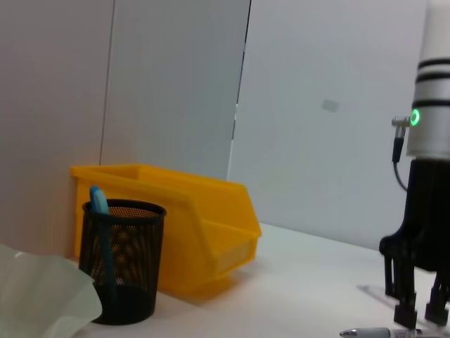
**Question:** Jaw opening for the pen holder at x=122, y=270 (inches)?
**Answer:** I'd put it at 3 in.

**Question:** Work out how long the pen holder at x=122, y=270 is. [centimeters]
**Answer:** around 13 cm

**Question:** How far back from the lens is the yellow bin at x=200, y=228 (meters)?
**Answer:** 0.47 m.

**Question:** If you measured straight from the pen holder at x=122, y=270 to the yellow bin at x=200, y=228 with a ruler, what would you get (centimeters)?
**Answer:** It comes to 10 cm.

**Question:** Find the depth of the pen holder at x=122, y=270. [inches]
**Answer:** Its depth is about 16 in.

